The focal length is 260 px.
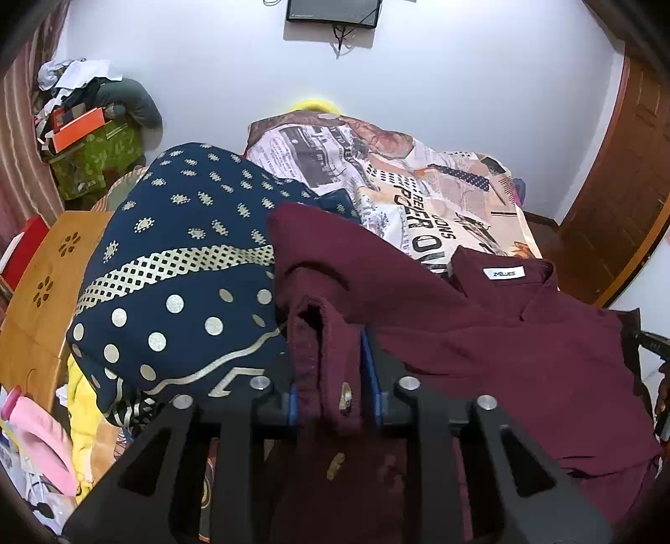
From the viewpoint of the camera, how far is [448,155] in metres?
0.570

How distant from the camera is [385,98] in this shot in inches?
41.52

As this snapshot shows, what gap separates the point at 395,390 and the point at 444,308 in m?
0.118

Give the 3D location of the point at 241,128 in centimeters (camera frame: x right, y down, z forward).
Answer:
(-48.6, -73.5, 112.0)

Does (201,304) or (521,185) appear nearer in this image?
(201,304)

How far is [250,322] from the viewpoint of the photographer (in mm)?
115

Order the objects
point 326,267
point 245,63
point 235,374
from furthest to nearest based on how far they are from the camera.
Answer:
1. point 245,63
2. point 326,267
3. point 235,374

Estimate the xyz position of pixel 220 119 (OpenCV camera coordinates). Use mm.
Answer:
(-589, -779, 1061)

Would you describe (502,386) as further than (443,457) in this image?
Yes

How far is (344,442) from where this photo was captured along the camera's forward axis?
0.081 meters

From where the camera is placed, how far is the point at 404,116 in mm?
1130

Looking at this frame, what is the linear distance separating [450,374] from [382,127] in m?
1.319

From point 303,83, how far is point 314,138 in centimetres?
82.5

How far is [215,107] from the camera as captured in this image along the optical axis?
100.7cm

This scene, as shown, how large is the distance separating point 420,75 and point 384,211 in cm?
109.1

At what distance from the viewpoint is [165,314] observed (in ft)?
0.284

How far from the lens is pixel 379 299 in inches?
5.92

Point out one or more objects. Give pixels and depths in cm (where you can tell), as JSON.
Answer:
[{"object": "orange wooden board", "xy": [42, 284]}, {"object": "door", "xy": [620, 167]}, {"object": "maroon shirt", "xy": [503, 343], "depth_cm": 18.4}]
